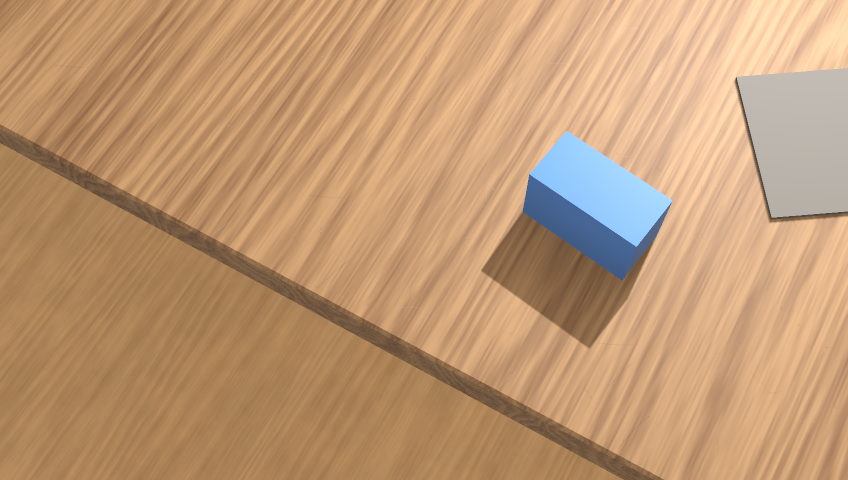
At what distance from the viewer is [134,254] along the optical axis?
4.080ft

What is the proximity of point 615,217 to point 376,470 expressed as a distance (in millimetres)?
677

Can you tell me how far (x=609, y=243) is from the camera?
53.7 cm

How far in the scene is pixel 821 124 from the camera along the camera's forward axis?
59.6 cm

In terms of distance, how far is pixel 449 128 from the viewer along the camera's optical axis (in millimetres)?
599

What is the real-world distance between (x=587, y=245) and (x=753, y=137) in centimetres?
12.1

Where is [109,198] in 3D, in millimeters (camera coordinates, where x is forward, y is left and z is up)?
(605, 179, 24)

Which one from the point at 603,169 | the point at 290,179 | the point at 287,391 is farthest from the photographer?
the point at 287,391

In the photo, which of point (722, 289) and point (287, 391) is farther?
point (287, 391)

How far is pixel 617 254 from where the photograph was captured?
540 millimetres

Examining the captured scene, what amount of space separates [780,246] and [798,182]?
0.040 metres

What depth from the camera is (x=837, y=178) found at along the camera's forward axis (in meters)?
0.581

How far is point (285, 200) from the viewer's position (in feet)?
1.905

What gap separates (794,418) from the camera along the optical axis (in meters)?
0.528

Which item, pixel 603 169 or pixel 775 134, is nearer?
pixel 603 169

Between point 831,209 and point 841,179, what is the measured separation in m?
0.020

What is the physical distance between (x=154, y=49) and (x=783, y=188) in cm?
36.6

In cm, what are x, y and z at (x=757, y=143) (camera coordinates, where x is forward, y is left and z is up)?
(59.1, -18.6, 5.4)

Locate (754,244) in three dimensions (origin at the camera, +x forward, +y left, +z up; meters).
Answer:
(0.568, -0.177, -0.002)

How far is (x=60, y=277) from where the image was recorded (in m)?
1.232

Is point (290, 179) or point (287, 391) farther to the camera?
point (287, 391)

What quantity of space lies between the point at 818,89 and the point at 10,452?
3.012 feet

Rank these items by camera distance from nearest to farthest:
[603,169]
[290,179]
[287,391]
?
[603,169] < [290,179] < [287,391]
